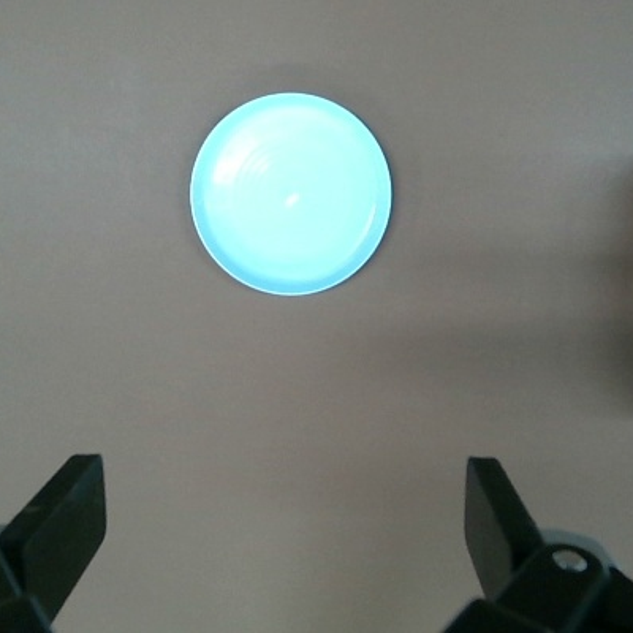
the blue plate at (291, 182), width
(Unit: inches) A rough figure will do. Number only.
7
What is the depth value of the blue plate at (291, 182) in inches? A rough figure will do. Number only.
23
